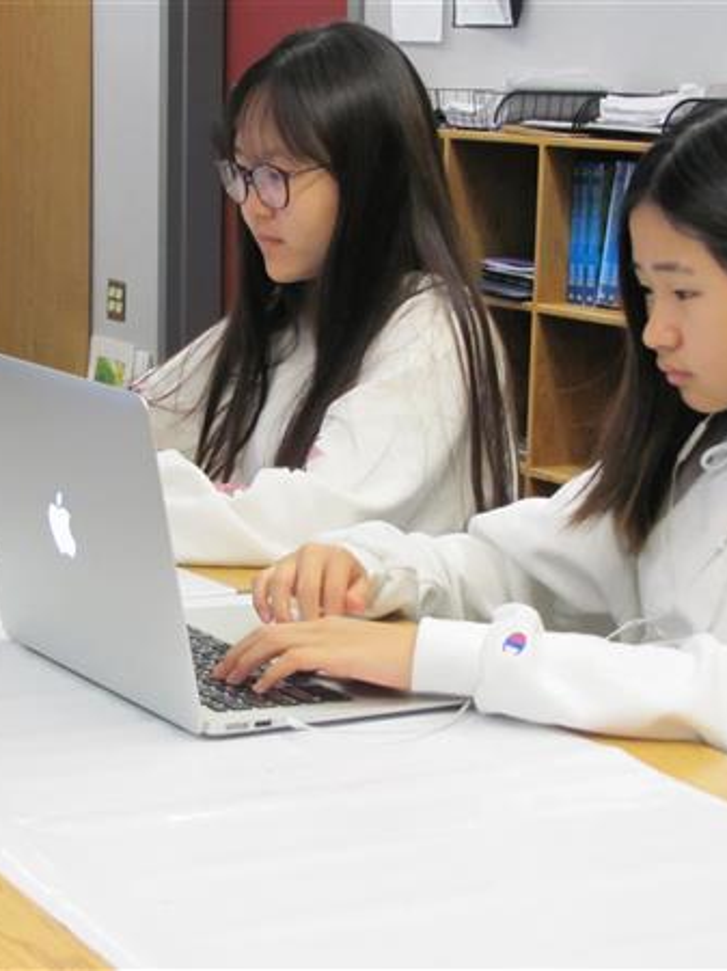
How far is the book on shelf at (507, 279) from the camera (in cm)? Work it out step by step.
Opposite edges: (481, 278), (534, 278)
Physical size ≈ 10.0 cm
Apparent size = 534 − 481 = 53 px
Focal length ≈ 2040 px
Distance = focal length × physical size ÷ apparent size = 2040 × 10.0 ÷ 53 = 384.9 cm
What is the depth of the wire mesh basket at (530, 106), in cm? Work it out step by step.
Opposite edges: (434, 109), (600, 107)
Physical size ≈ 30.6 cm
Apparent size = √((600 − 434)² + (109 − 107)²) = 166 px
Distance = focal length × physical size ÷ apparent size = 2040 × 30.6 ÷ 166 = 376.0 cm
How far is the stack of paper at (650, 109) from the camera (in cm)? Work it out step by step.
Opposite edges: (598, 105), (705, 96)
Physical size ≈ 18.0 cm
Apparent size = √((705 − 598)² + (105 − 96)²) = 107 px
Distance = focal length × physical size ÷ apparent size = 2040 × 18.0 ÷ 107 = 343.2 cm
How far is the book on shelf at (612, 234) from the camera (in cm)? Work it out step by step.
Opposite edges: (623, 160), (605, 307)
Physical size ≈ 26.5 cm
Apparent size = √((623 − 605)² + (307 − 160)²) = 148 px
Distance = focal length × physical size ÷ apparent size = 2040 × 26.5 ÷ 148 = 365.3 cm
